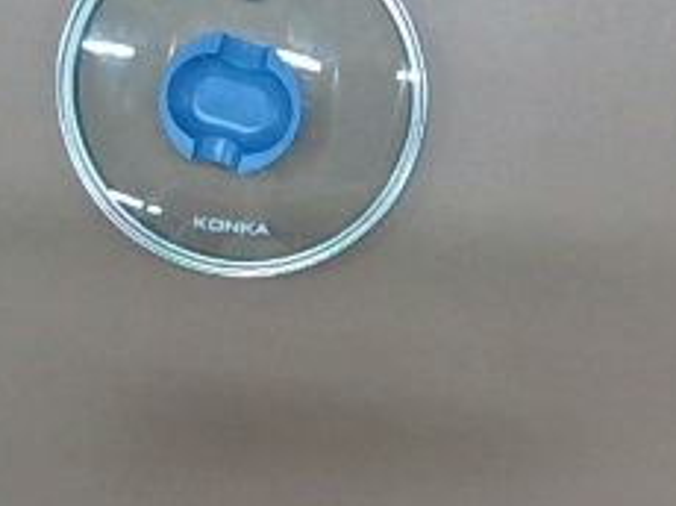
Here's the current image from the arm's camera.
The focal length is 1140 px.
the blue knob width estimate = 6.0 centimeters.
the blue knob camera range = 48.0 centimeters.
